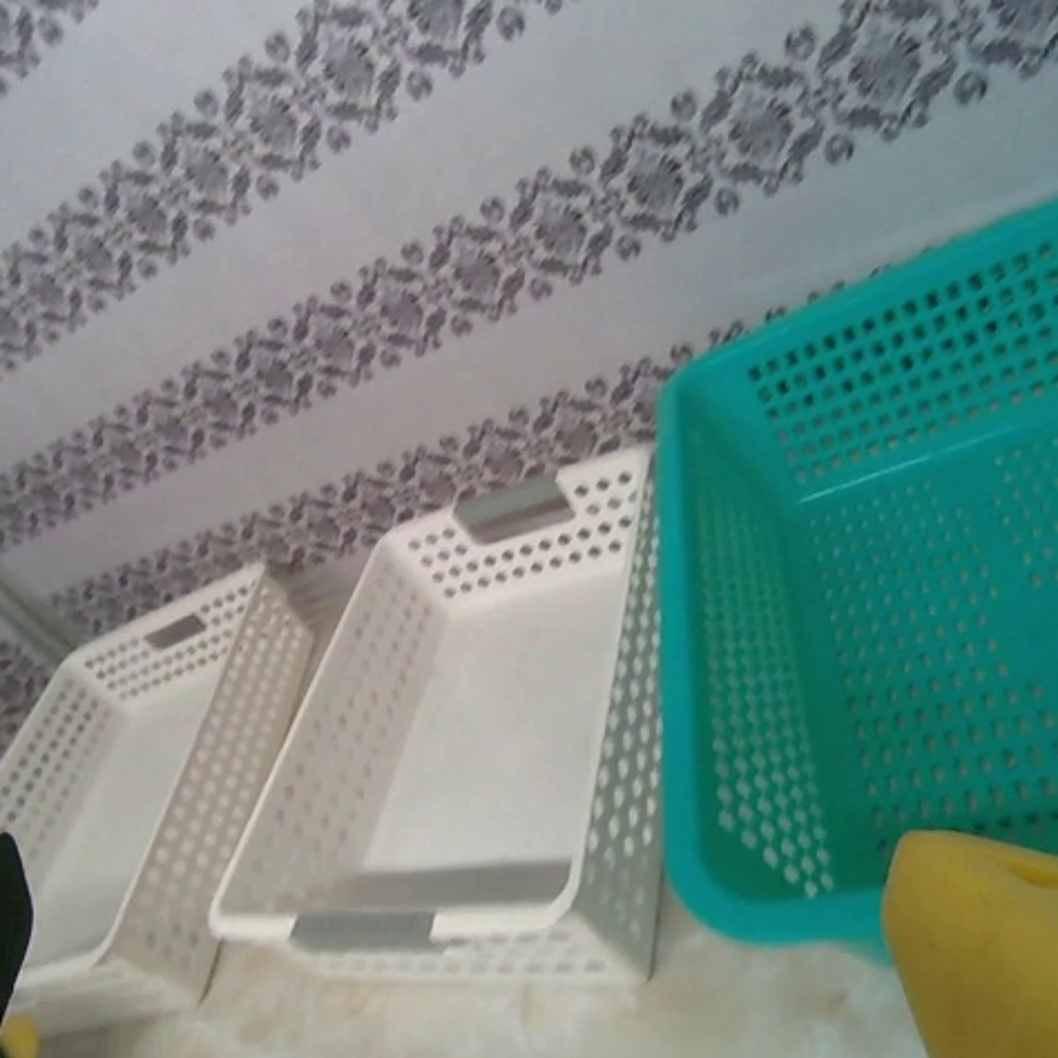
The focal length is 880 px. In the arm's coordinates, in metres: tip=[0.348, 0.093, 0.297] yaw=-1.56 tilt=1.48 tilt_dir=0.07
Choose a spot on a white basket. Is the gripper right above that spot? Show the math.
White basket: pixel (454, 824)
Going straight down, the gripper lands: below the picture
Offset right in the picture ≈ -0.169 m
Offset up in the picture ≈ 0.278 m
Picture right, in the arm's axes = (cos(yaw), sin(yaw)) = (cos(-1.56), sin(-1.56)) = (0.011, -1.000)
Picture up, in the arm's axes = (-sin(yaw), cos(yaw)) = (1.000, 0.011)
Move = offset right × picture right + offset up × picture up = -0.169 × (0.011, -1.000) + 0.278 × (1.000, 0.011) = (0.276, 0.172) m
New position = tip + move = (0.348, 0.093) + (0.276, 0.172) = (0.624, 0.265) m
Length of the move = √(0.276² + 0.172²) = 0.325 m
Lined up (within 0.02 m)? 0.325 ≥ 0.02, so no
